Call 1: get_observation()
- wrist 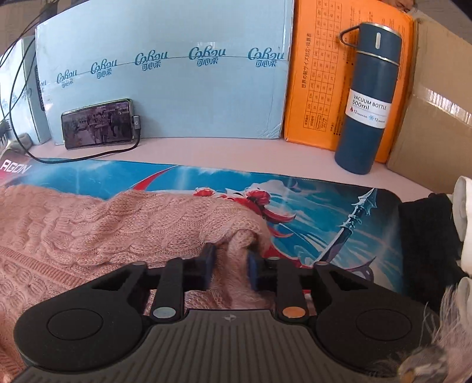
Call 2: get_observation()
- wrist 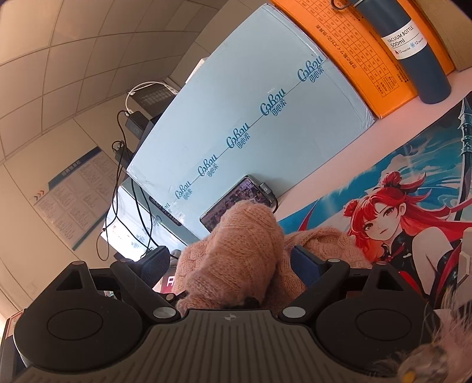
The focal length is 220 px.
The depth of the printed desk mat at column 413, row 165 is 17.5 centimetres.
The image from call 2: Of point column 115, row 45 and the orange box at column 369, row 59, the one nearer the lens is the orange box at column 369, row 59.
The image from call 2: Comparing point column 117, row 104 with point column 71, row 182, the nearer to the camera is point column 71, row 182.
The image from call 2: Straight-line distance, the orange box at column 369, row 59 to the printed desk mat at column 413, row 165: 19.5 centimetres.
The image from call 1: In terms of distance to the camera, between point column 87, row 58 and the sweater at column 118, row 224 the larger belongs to point column 87, row 58.
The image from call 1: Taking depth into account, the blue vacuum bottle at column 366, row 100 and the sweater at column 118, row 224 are 31.6 centimetres apart.
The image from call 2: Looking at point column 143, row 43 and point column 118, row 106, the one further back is point column 118, row 106.
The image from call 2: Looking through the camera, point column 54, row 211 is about 177.5 centimetres away.
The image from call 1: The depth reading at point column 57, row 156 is 31.8 centimetres.
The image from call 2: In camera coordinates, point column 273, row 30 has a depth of 27.1 centimetres.
